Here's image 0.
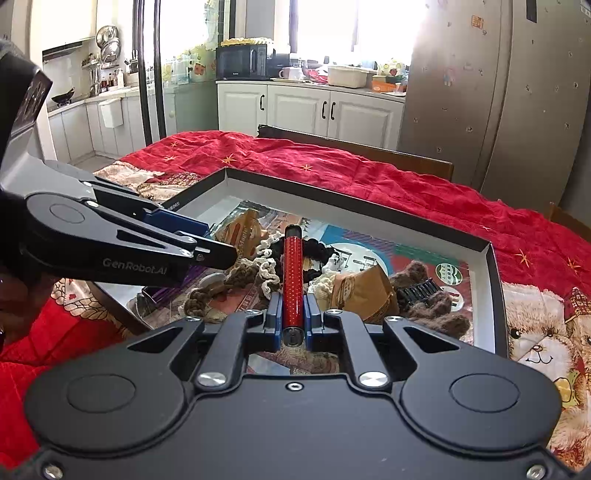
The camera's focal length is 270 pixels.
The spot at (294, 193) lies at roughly one foot from the camera.
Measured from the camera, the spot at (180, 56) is five feet away.
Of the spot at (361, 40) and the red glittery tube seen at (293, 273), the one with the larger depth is the spot at (361, 40).
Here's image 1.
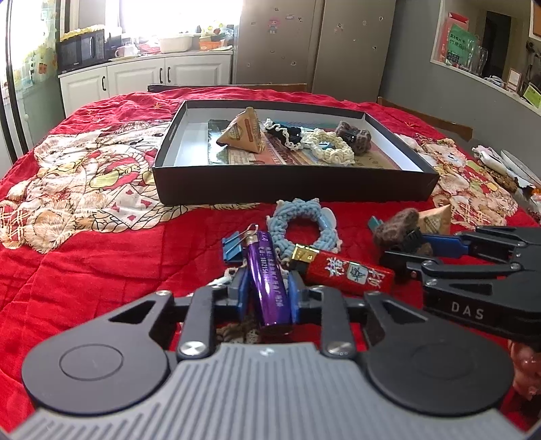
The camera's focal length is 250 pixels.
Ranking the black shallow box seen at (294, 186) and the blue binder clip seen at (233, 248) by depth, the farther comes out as the black shallow box.
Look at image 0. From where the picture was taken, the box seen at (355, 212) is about one foot away.
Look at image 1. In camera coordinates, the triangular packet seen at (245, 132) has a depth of one foot.
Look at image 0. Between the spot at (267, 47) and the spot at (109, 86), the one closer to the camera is the spot at (267, 47).
